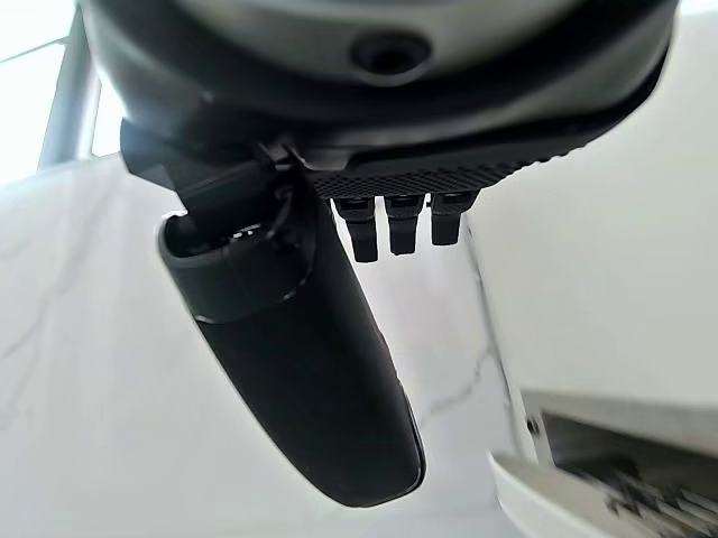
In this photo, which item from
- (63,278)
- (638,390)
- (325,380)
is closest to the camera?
(325,380)

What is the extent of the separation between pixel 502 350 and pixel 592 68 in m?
0.564

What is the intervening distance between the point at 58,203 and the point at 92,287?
0.290 meters

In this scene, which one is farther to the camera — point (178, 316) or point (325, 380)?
point (178, 316)

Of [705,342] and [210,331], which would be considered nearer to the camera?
[210,331]

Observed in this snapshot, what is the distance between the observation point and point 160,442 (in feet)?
1.987

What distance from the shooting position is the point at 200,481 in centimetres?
57.4

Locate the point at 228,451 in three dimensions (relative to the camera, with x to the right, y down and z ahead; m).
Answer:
(-0.219, 0.290, 0.578)

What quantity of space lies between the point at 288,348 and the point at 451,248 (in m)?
0.591

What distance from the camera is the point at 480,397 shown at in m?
0.541

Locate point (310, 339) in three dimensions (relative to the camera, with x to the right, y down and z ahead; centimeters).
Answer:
(-0.9, 1.1, 6.4)

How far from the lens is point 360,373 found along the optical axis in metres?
0.070

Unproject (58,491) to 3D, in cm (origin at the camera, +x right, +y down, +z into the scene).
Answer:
(-57.0, 40.3, 64.0)

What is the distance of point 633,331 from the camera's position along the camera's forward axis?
0.666 ft

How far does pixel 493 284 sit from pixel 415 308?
136 millimetres

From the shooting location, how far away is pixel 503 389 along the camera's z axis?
1.760 ft

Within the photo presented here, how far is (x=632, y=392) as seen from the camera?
21.7 centimetres

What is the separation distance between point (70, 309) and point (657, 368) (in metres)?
0.963

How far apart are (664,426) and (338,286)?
0.227 metres

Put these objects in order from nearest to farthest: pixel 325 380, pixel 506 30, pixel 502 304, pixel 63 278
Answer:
pixel 506 30, pixel 325 380, pixel 502 304, pixel 63 278

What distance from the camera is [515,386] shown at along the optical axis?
53.2 cm

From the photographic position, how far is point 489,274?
1.883 ft
